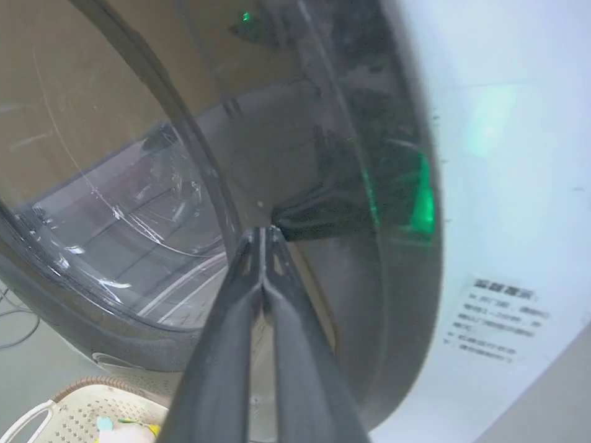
Depth of pixel (558, 413) from the viewer (m)?
0.542 m.

Any idea how far pixel (544, 393) is from pixel (133, 429) (m)?
0.686 m.

is pixel (133, 429) nearer to camera compared to pixel (99, 396)
(Y/N)
Y.

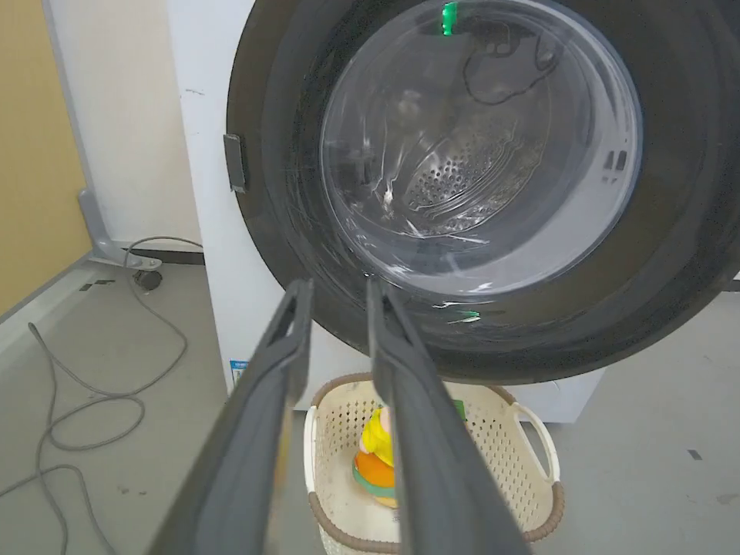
Depth of pixel (82, 216) from the viewer (m)?
0.958 m.

Any idea how far pixel (657, 150) is from pixel (514, 223) (m)?
0.167 m.

is pixel (116, 219) nearer to camera compared to pixel (47, 68)
(Y/N)
N.

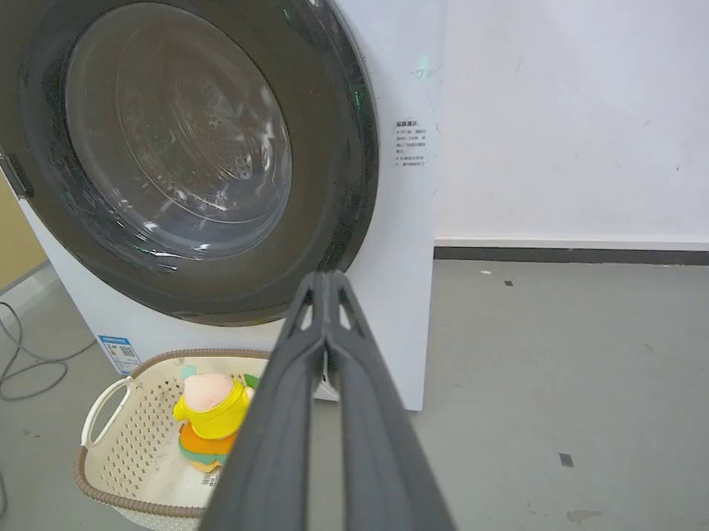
Depth of pixel (405, 259) from the viewer (m)?
0.455 m.

Any idea how far pixel (200, 156) is from pixel (65, 491) (m)?
0.598 m.

is pixel (200, 156) nearer to camera compared to pixel (548, 244)
(Y/N)
Y.

